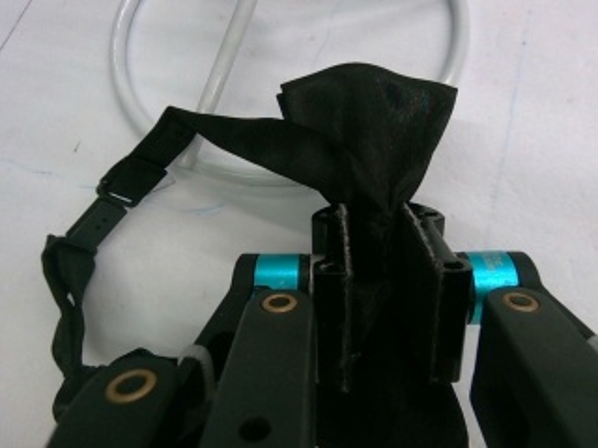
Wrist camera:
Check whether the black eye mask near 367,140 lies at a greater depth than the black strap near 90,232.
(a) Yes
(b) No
(b) No
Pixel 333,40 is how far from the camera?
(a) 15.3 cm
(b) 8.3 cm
(a) 15.3 cm
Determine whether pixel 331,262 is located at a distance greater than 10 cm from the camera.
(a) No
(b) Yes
(a) No
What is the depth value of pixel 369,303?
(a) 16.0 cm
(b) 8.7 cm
(b) 8.7 cm
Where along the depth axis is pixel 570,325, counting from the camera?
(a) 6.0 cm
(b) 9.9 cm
(a) 6.0 cm
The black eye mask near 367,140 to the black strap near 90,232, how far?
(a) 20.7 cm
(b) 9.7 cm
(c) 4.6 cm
(b) 9.7 cm
